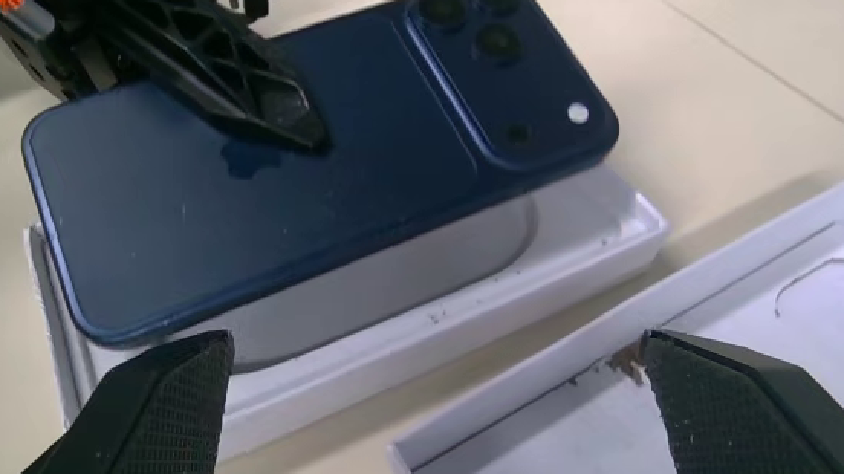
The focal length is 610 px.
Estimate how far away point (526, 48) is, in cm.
19.6
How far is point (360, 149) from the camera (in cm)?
17.4
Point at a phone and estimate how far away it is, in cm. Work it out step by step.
Pixel: (456, 103)
Edge pixels: (50, 240), (585, 71)
Span in the image = sqrt((585 - 50)^2 + (240 - 71)^2) = 561 px
True span ≈ 16.9 cm
Depth = focal length * true span / span in the image = 610 * 16.9 / 561 = 18.4 cm
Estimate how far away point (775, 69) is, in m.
0.278
